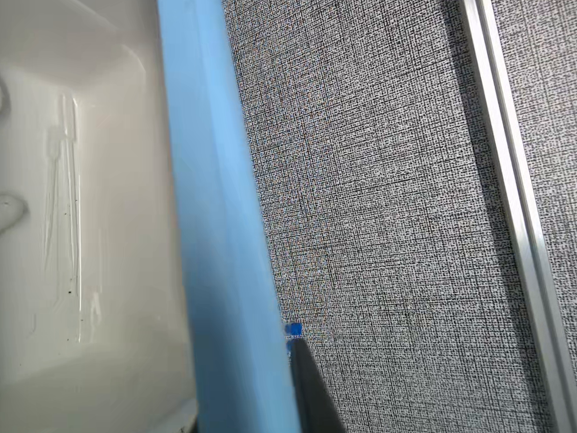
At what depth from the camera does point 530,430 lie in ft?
1.640

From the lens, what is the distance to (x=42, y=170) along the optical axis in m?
0.292

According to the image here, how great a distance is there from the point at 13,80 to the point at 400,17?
517 mm

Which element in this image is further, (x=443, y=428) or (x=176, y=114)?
(x=443, y=428)

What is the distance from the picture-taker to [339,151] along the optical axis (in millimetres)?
528

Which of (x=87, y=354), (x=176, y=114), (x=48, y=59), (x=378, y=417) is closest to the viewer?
(x=176, y=114)

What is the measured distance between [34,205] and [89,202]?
0.056m

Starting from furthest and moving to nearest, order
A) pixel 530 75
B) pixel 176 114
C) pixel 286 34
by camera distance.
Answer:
pixel 286 34
pixel 530 75
pixel 176 114

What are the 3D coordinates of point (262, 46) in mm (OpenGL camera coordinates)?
(-50, 303, -540)

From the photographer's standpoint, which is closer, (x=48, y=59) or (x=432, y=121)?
(x=48, y=59)

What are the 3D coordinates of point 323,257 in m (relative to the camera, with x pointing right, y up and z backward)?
(0.063, -0.068, -0.571)

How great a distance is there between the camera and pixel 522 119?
0.429 m

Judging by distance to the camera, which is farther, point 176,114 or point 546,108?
point 546,108

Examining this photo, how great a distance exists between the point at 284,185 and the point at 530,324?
412 millimetres

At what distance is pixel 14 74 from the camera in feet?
0.906

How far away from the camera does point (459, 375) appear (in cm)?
52.2

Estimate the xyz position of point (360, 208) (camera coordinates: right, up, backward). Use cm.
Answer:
(12.4, 1.5, -53.3)

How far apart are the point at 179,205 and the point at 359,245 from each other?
1.646 ft

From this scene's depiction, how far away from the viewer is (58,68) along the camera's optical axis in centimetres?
28.6

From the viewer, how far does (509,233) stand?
44.1 centimetres

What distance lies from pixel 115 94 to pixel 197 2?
0.980ft

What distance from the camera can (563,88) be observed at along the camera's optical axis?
0.408 m

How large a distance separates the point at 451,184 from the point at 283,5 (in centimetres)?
40.8
